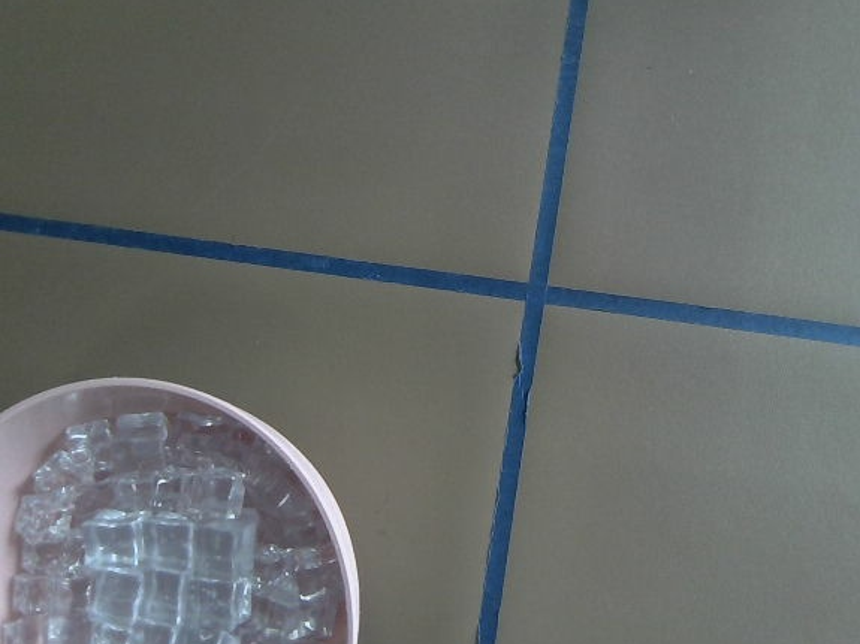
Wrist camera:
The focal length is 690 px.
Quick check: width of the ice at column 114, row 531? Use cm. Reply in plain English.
Looks like 2.8cm.
